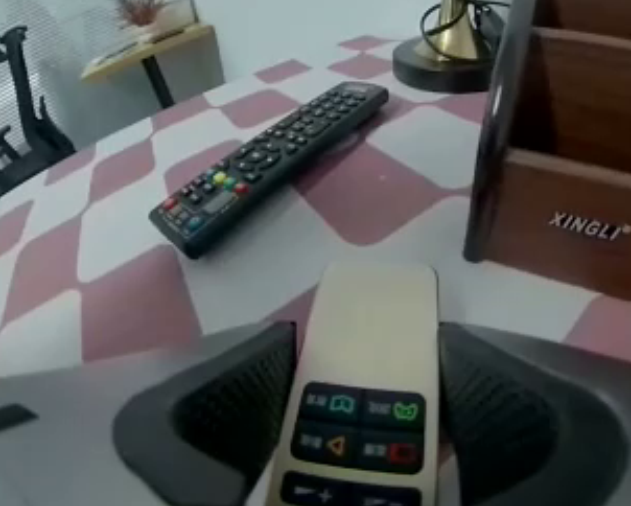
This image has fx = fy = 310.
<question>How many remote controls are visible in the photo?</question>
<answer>There are two remote controls visible.</answer>
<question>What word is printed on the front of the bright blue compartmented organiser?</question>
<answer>The compartmented organiser is brown rather than bright blue, and the word printed on it is "XINGLI".</answer>
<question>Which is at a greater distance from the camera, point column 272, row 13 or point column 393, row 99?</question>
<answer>Point column 272, row 13</answer>
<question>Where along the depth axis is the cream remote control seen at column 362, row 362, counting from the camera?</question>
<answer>Roughly 10.9 centimetres</answer>
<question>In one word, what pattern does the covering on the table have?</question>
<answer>Checkered</answer>
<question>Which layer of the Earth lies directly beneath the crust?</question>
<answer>The mantle</answer>
